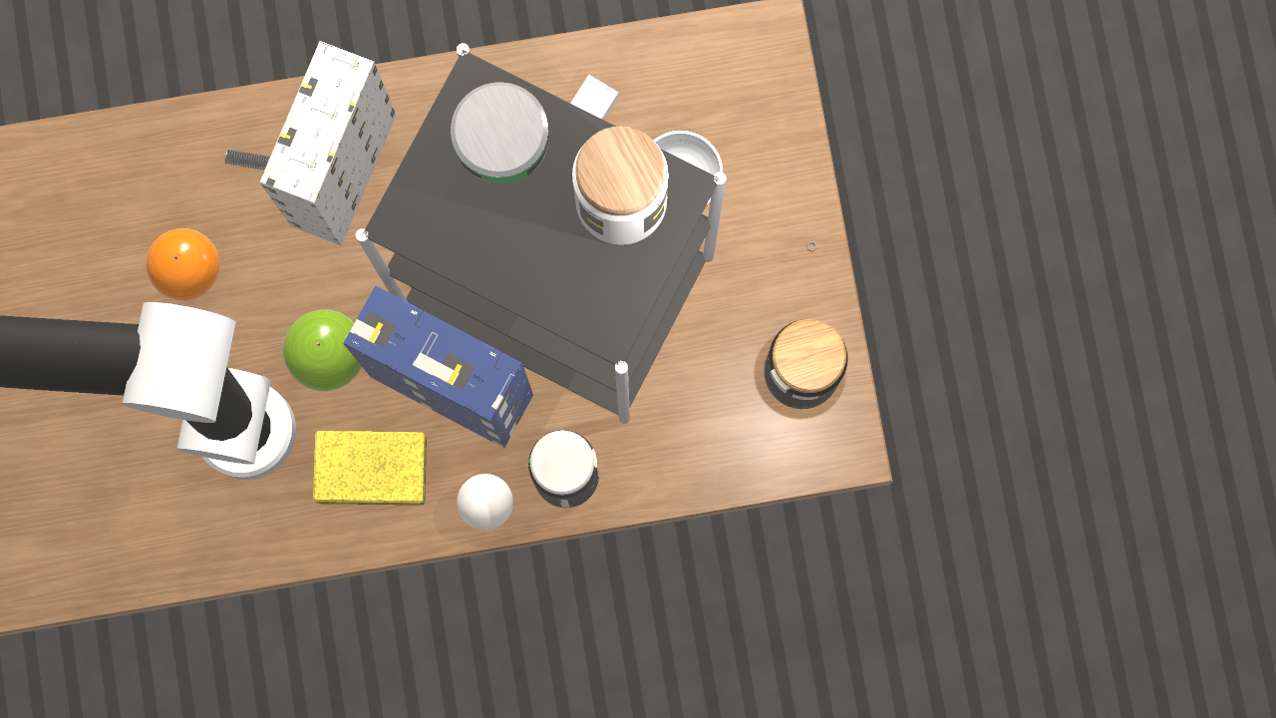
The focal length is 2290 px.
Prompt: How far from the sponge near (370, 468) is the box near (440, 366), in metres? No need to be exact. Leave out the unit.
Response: 0.2

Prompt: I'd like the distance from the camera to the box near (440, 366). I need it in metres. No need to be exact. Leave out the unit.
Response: 2.1

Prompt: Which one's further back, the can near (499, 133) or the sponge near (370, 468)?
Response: sponge

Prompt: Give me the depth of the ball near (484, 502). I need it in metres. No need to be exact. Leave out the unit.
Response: 2.3

